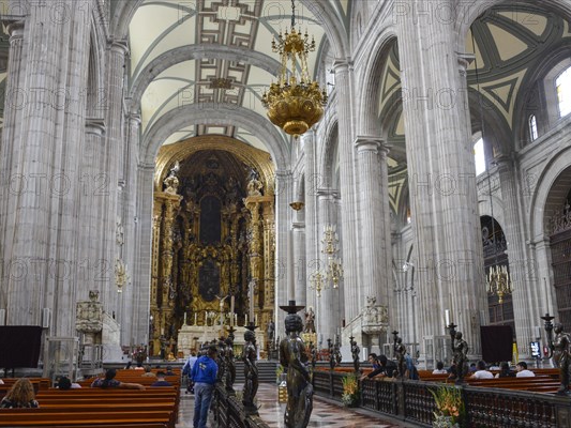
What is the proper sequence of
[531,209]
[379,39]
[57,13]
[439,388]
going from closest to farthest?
1. [439,388]
2. [57,13]
3. [379,39]
4. [531,209]

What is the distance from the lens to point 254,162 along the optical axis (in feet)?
111

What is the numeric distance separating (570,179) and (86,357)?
1511cm

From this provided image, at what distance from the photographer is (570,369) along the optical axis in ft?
16.3

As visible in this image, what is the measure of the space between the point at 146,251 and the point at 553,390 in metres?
23.9

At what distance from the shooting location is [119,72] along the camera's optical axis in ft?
57.4

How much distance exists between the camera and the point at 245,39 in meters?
24.2

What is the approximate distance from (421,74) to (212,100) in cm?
1802

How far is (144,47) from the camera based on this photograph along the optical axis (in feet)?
75.0

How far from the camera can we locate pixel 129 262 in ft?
76.9

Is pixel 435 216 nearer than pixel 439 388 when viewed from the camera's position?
No

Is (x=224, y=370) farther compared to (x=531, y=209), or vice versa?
(x=531, y=209)

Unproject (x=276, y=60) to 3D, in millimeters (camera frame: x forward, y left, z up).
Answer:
(24952, 376, 6736)

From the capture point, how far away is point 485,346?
10.8 m

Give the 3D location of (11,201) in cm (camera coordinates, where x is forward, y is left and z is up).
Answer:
(990, 478, 21)

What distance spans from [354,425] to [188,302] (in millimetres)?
27152

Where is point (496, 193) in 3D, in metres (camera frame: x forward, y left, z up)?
(21.21, -7.85, 0.78)

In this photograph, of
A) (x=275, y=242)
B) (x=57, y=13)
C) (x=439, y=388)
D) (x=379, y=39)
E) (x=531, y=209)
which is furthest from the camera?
(x=275, y=242)

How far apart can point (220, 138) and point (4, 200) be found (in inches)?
925

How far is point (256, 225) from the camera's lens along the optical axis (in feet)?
111

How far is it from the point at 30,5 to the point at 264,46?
14.4 meters

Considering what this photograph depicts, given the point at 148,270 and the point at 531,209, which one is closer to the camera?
the point at 531,209

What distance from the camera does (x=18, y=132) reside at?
10.2m
